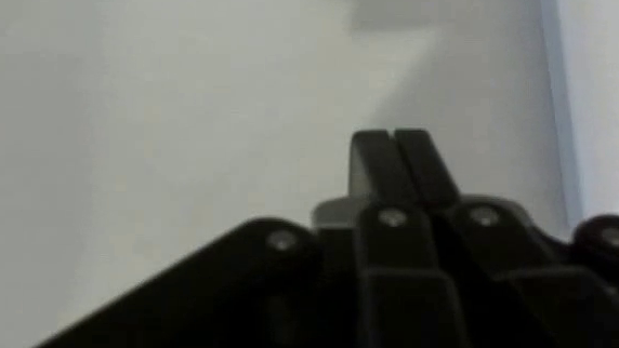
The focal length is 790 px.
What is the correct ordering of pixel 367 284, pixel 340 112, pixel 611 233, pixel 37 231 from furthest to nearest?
pixel 340 112
pixel 37 231
pixel 611 233
pixel 367 284

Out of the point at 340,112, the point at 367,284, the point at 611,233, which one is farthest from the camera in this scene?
the point at 340,112

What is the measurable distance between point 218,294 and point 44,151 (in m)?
0.207

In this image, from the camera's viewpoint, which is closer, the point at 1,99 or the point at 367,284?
the point at 367,284

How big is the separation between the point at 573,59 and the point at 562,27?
17 mm

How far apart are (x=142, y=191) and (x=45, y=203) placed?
0.035 meters

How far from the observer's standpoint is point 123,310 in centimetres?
10.4

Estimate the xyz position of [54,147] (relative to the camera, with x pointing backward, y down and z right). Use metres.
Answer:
(-0.295, -0.010, -0.097)

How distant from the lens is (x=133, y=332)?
10.0cm

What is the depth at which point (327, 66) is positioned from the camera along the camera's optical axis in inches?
13.25

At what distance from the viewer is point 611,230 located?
0.417 feet

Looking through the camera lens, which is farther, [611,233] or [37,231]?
[37,231]

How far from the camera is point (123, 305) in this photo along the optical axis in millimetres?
105

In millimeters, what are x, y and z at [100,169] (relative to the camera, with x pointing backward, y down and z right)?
(-296, -2, -79)

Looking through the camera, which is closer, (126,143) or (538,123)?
(126,143)

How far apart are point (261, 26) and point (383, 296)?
251 millimetres

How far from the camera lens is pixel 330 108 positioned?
328 mm

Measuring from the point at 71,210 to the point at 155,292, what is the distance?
0.191 m

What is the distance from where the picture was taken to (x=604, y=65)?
0.361m

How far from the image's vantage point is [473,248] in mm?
124

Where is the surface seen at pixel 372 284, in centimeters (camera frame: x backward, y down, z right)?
(-10.4, 1.4, 0.8)

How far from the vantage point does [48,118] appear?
299 mm

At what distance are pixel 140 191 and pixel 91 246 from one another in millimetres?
28
